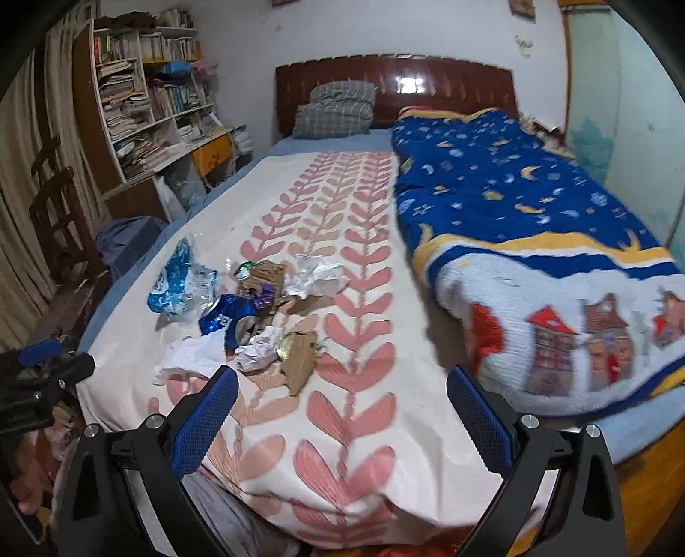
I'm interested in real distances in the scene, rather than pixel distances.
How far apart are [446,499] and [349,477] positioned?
0.326 ft

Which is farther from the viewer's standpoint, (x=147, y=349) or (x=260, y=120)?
(x=260, y=120)

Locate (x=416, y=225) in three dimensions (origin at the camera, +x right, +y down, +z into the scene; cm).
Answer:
(14.2, -13.1, 47.4)

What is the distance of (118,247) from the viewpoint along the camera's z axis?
828 millimetres

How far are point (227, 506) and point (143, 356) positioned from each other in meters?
0.304

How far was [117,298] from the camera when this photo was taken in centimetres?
51.2

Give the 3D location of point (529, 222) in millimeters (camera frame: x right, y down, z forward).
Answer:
(354, -135, 391)

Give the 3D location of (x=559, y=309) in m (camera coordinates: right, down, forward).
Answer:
(0.245, 0.016, 0.221)

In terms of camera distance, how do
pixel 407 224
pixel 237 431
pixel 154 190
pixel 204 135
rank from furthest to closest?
1. pixel 204 135
2. pixel 154 190
3. pixel 407 224
4. pixel 237 431

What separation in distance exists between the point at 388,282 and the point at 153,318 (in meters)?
0.477

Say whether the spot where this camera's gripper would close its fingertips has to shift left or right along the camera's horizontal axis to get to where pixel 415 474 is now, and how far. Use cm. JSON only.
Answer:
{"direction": "right", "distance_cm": 7.0}

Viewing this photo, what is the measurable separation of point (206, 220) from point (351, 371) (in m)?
0.658

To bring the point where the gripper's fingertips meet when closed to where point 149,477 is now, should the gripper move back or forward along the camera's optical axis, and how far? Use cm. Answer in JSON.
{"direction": "back", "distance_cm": 8.6}

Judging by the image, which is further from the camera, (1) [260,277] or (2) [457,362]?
(1) [260,277]

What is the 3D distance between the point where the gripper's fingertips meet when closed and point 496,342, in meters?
0.163

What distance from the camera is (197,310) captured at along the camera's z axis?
1.463 ft

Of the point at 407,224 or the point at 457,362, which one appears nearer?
the point at 457,362

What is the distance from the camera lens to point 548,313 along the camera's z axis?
0.213 meters

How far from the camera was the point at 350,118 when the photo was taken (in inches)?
51.21

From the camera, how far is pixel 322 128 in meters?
1.333

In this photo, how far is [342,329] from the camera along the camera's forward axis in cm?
38.5

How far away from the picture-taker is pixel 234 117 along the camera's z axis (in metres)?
1.672

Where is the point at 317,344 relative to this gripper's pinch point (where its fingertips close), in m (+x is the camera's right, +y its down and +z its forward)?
(-0.035, 0.034, 0.234)

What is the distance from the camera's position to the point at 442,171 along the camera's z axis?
65.6 centimetres

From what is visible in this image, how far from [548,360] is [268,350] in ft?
1.103

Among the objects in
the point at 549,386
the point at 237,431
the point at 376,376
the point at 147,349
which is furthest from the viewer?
the point at 147,349

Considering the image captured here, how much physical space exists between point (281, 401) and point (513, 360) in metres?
0.262
